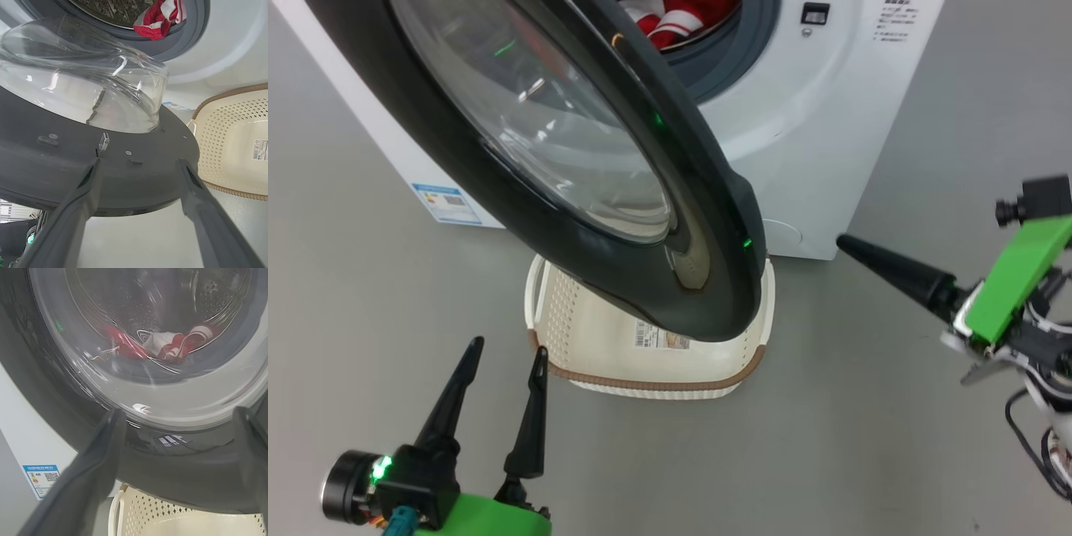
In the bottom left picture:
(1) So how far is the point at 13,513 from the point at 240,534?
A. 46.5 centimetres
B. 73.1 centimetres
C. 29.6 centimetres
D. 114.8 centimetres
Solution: A. 46.5 centimetres
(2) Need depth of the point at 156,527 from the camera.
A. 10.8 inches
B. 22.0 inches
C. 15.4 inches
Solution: B. 22.0 inches
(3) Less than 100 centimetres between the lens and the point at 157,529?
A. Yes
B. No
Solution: A. Yes
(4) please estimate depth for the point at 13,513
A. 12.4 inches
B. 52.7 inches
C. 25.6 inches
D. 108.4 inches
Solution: C. 25.6 inches
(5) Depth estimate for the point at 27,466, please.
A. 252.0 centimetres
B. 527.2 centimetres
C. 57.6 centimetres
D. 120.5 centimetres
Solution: C. 57.6 centimetres
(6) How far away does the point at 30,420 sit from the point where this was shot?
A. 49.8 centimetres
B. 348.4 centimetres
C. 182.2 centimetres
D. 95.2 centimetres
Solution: A. 49.8 centimetres
